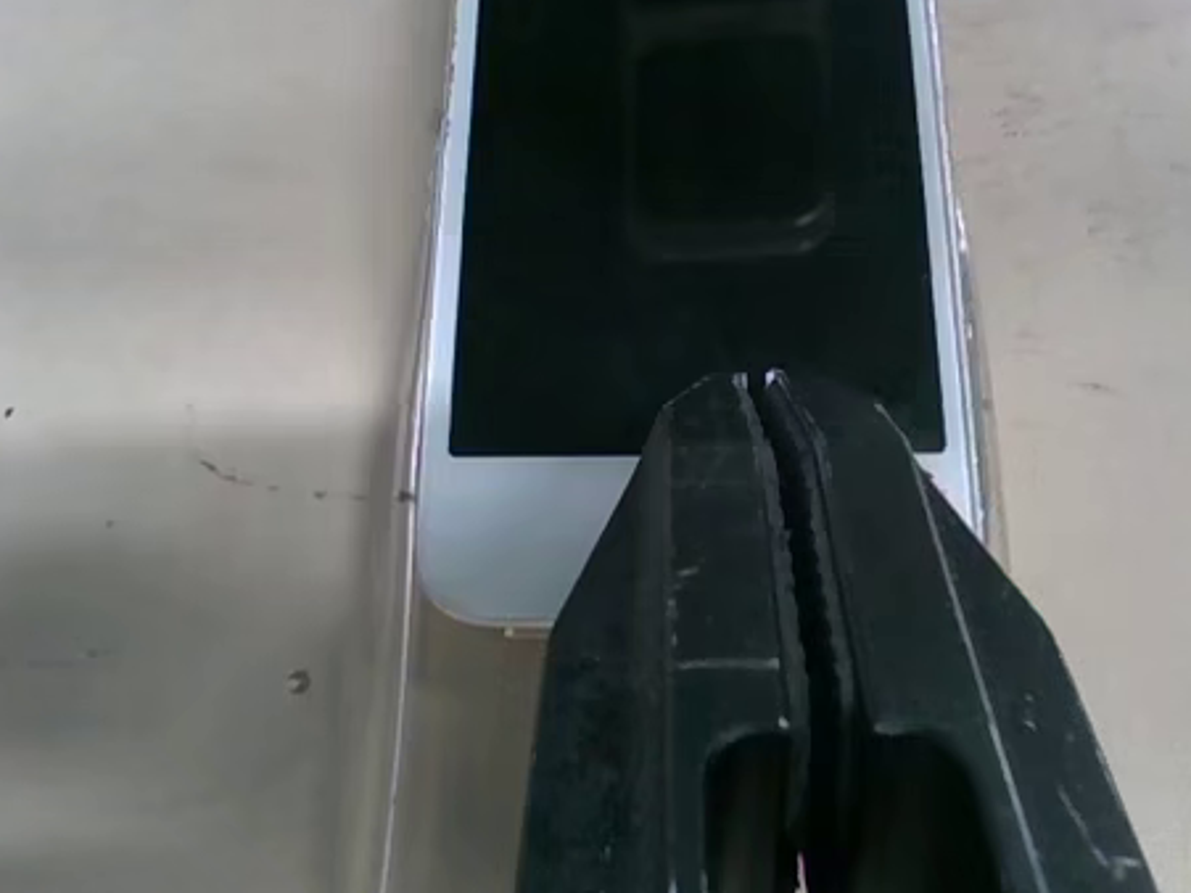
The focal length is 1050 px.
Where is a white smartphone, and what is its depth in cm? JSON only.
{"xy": [695, 183], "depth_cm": 11.1}
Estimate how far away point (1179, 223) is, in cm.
11.6
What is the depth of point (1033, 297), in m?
0.111
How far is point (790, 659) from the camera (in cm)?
6.1
